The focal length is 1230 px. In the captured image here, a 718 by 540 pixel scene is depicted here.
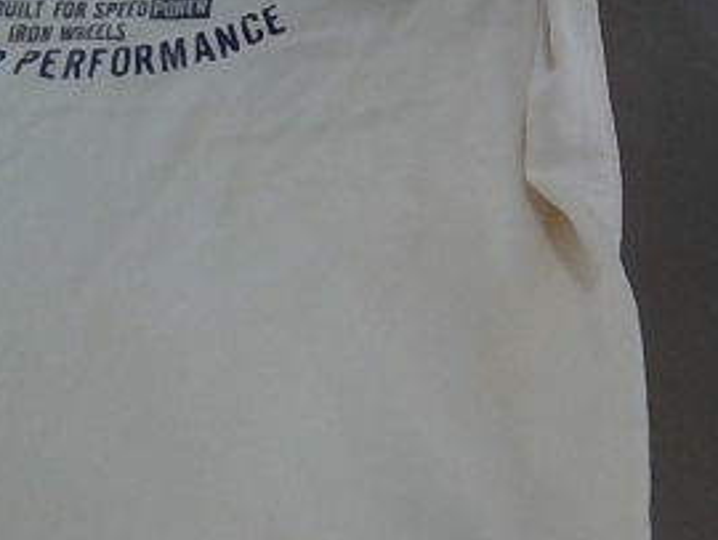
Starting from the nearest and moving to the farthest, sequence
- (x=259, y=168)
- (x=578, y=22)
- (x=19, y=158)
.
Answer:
(x=578, y=22)
(x=259, y=168)
(x=19, y=158)

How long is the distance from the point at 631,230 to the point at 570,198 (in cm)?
2.1

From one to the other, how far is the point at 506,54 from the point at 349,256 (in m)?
0.07

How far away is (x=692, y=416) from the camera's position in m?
0.31

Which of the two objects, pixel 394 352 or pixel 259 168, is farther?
pixel 259 168

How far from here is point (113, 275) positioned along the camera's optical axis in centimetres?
35.0

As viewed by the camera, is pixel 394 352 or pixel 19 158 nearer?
pixel 394 352

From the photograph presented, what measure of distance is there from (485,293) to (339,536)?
0.228 feet

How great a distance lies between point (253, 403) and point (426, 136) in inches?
3.27

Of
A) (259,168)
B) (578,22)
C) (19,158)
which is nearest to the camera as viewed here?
(578,22)

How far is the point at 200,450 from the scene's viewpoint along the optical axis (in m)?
0.33

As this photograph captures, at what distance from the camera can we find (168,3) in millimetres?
365

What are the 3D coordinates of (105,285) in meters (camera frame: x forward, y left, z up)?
(0.349, 0.068, -0.004)

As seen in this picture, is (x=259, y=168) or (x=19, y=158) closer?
(x=259, y=168)

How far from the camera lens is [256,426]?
0.33 meters

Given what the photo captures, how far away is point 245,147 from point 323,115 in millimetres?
24

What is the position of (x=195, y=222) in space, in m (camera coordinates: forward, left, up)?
(0.350, 0.045, 0.014)

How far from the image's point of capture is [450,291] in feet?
1.06

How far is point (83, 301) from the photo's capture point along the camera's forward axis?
0.35 m

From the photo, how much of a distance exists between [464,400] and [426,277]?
0.03 meters

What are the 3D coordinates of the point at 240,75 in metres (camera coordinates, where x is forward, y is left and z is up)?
(0.355, 0.033, 0.055)

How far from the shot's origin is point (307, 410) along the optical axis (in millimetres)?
323

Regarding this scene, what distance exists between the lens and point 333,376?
1.064ft
